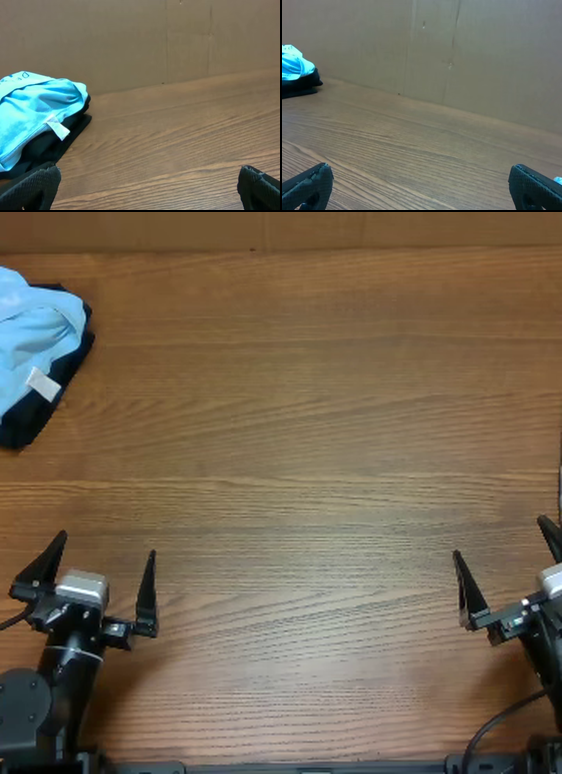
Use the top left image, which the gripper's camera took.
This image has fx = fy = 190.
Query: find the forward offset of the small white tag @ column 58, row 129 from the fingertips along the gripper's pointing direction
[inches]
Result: roughly 8.8 in
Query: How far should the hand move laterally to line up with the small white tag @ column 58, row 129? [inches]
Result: left: 6.7 in
